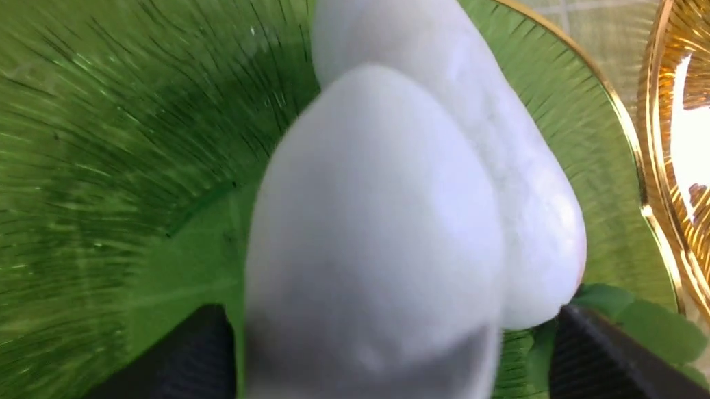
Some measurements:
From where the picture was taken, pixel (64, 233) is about 19cm away.
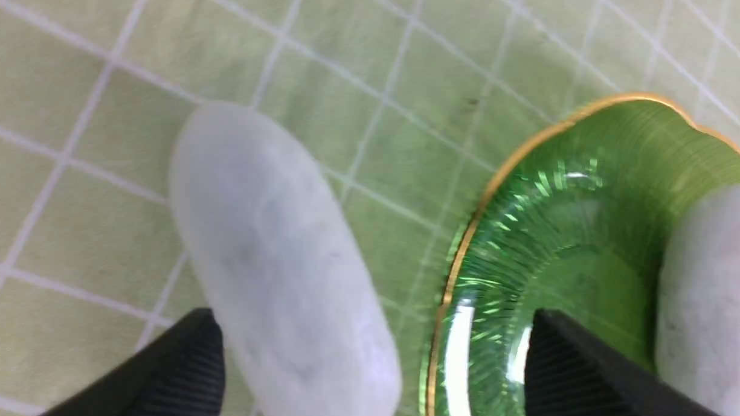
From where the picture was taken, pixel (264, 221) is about 17cm away.
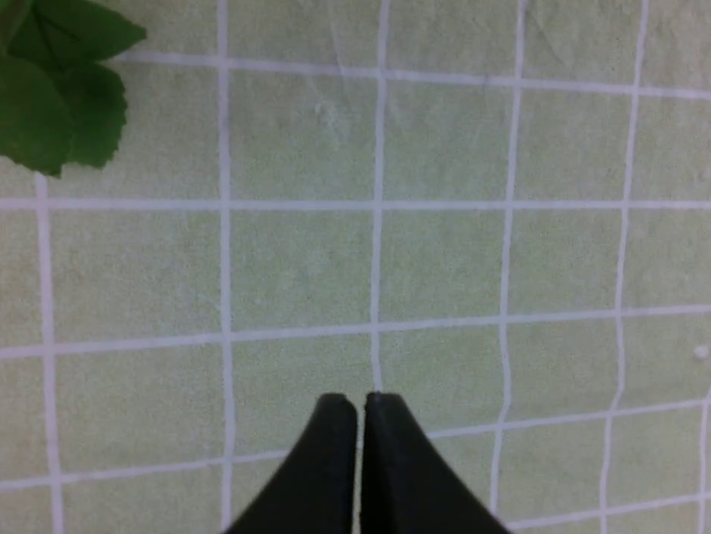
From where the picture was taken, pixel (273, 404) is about 21cm away.
